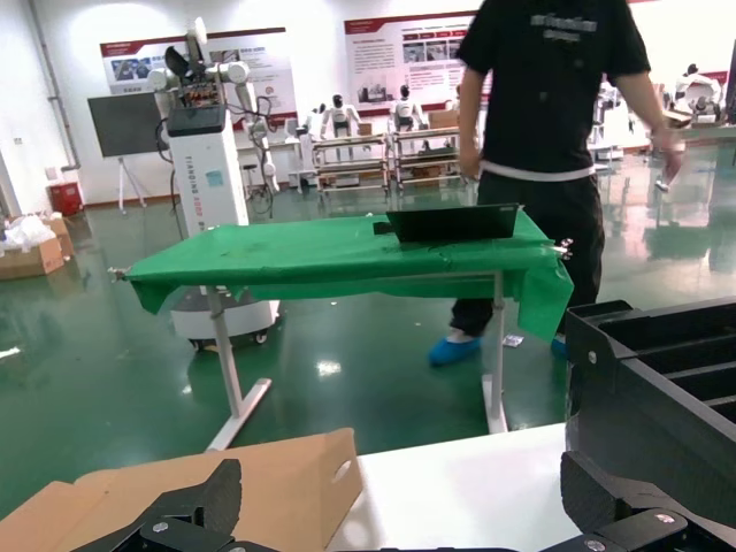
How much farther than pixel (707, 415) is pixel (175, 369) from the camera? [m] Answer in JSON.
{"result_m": 2.07}
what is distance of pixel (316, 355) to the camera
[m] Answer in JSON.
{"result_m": 2.29}
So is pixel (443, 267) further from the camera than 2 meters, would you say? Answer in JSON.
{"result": false}
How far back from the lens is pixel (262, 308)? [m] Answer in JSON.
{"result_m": 2.44}
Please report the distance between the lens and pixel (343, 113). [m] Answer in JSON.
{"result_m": 5.99}
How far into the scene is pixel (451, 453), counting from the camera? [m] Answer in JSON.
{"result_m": 0.49}
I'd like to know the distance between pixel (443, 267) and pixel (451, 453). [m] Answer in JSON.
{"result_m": 0.70}
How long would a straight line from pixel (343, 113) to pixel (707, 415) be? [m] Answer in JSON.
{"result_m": 6.15}
